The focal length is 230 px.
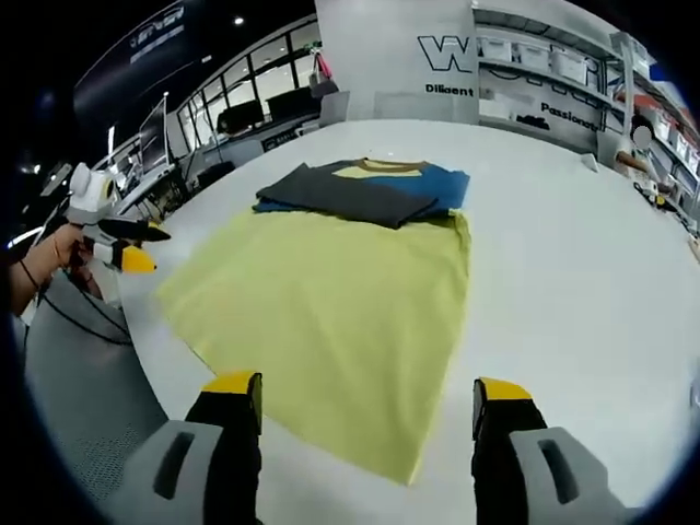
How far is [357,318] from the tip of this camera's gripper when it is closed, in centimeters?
5.1

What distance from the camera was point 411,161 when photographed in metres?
0.41

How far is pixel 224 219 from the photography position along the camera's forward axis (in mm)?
352

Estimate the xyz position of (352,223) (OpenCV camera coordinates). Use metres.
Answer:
(-0.010, -0.057, 0.263)

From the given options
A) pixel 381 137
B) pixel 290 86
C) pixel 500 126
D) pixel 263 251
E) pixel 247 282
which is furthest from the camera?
pixel 290 86

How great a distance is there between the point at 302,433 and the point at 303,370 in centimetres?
4.6

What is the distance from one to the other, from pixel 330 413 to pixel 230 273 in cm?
19.2

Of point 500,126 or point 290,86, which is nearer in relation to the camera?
point 500,126

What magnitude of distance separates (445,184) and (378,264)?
186mm

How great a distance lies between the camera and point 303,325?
0.17m

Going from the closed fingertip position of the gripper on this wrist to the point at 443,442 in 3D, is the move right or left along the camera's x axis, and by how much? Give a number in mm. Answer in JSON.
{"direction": "right", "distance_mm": 36}

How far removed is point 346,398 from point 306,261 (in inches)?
5.53

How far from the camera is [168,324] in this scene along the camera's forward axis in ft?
0.63

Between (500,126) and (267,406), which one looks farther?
(500,126)

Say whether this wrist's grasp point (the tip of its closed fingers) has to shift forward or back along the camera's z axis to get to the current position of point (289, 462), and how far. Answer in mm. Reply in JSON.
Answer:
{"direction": "back", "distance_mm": 28}

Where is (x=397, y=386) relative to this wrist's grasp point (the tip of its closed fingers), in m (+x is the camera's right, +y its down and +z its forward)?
(0.011, 0.015, 0.002)

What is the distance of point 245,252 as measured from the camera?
10.21 inches

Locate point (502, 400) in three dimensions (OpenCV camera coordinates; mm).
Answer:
(58, 52, 71)

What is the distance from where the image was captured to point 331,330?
0.17 metres

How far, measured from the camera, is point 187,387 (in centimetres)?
13.7

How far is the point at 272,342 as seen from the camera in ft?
0.54

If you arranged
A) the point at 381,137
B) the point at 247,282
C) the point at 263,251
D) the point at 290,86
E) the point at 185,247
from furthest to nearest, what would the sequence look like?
1. the point at 290,86
2. the point at 381,137
3. the point at 185,247
4. the point at 263,251
5. the point at 247,282

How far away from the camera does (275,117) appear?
9.244 feet

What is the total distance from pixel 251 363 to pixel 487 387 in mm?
159

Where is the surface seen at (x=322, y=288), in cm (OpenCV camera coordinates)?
(-3.4, 1.3, 19.9)

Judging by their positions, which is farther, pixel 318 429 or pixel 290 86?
pixel 290 86

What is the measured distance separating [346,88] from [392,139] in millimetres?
2311
